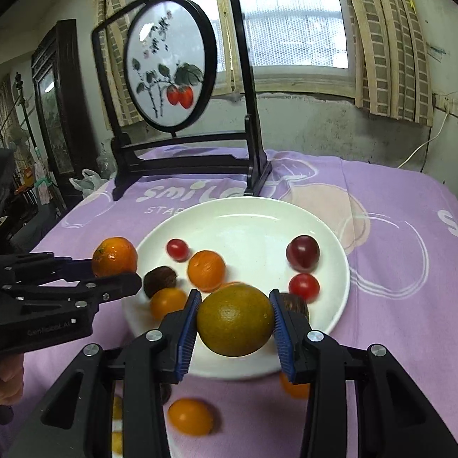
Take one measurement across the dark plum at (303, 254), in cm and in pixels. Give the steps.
Real span ~ 3.8 cm
Endpoints: (285, 254), (320, 254)
Span in the image = 320 - 285 = 35 px
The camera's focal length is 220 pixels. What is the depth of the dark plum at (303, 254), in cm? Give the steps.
Depth = focal length * real span / span in the image = 220 * 3.8 / 35 = 23.9 cm
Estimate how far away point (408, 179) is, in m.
0.34
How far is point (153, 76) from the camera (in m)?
0.32
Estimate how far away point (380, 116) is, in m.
0.66
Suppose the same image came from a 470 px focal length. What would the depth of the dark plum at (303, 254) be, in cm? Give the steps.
Depth = focal length * real span / span in the image = 470 * 3.8 / 35 = 51.0 cm
